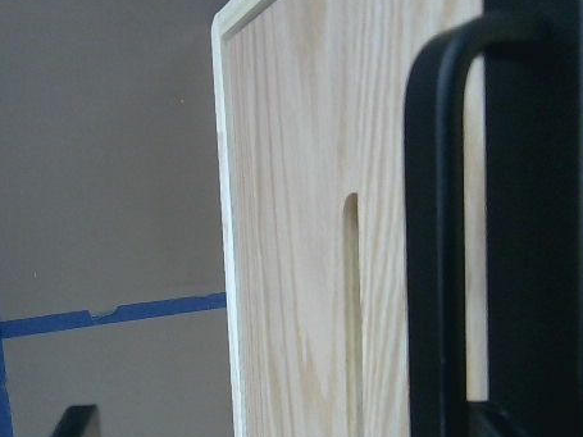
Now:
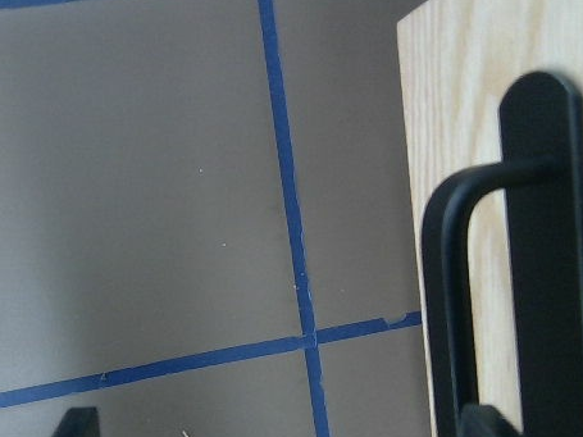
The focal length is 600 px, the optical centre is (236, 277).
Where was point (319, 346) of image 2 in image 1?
[3, 341]
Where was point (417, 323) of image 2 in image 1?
[128, 318]
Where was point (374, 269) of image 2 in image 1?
[77, 252]
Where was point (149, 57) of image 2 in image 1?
out of view
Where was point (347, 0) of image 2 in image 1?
out of view
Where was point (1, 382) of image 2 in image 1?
out of view
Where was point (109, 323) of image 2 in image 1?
out of view
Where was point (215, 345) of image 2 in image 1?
out of view
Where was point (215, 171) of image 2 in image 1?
out of view
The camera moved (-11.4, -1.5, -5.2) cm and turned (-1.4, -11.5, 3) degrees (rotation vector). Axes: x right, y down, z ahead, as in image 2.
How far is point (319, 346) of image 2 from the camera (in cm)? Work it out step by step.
Match in image 1: (3, 341)
Lens distortion: small
With the camera's turn undone = (3, 341) rotated by (1.4, 11.5, -3) degrees = (137, 332)
Disparity in x = 137 - 319 = -182 px
Pixels from centre = 137 - 236 = -99 px
Depth = (focal length · move right - pixels from centre · move ahead) / disparity = (600 · (-11.4) - (-99) · (-5.2)) / (-182) = (-6840 - 514.8) / (-182) = -7354.8 / (-182) = 40.4 cm
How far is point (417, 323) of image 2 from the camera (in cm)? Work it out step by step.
Match in image 1: (128, 318)
Lens distortion: small
With the camera's turn undone = (128, 318) rotated by (1.4, 11.5, -3) degrees = (251, 305)
Disparity in x = 251 - 417 = -166 px
Pixels from centre = 251 - 236 = 15 px
Depth = (focal length · move right - pixels from centre · move ahead) / disparity = (600 · (-11.4) - 15 · (-5.2)) / (-166) = (-6840 - (-78)) / (-166) = -6762 / (-166) = 40.7 cm
